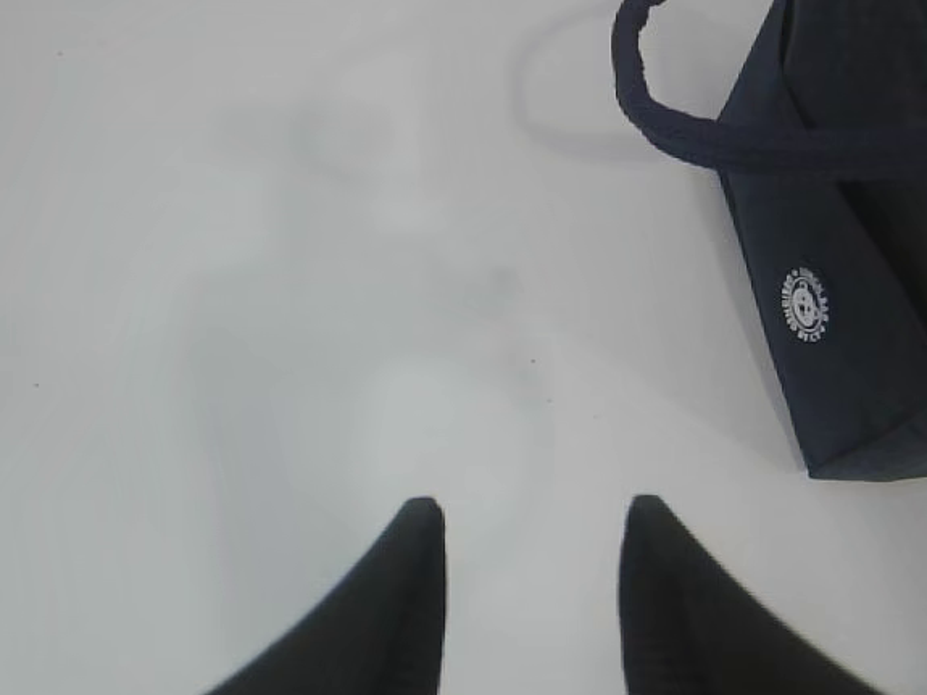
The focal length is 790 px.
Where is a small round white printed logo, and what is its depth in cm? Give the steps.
Position in the image: (803, 302)
Opposite edges: (806, 268), (806, 341)
Size in pixels = 341 − 268 = 73 px
True size ≈ 3.4 cm
Depth = focal length × true size / size in pixels = 790 × 3.4 / 73 = 36.8 cm
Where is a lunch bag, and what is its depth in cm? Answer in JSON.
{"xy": [868, 145], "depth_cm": 24.8}
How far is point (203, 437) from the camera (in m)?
0.425
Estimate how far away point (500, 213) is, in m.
0.472
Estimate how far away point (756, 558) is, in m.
0.382
